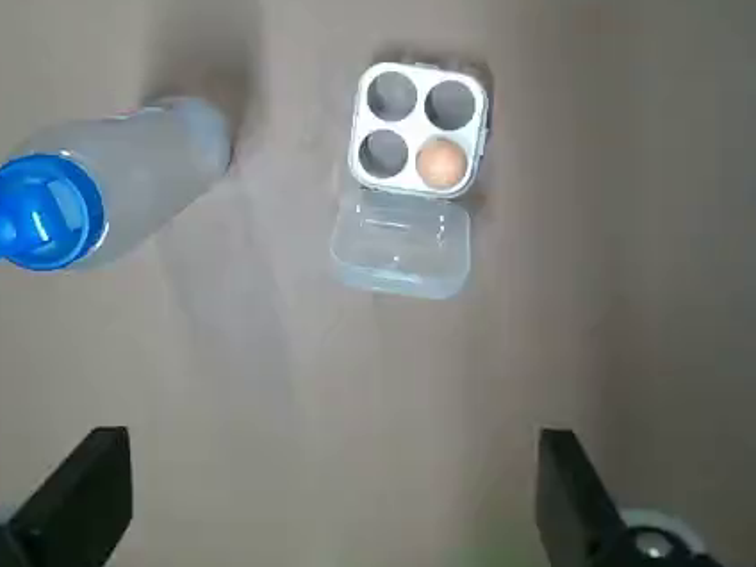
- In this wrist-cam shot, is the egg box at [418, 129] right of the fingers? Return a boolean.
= true
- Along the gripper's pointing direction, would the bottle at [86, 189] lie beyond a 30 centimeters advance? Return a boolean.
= false
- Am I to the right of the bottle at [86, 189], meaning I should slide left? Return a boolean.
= true
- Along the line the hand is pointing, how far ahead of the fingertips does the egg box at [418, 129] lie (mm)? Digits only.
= 418
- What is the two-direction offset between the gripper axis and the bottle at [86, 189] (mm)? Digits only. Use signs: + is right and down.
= -151, -36
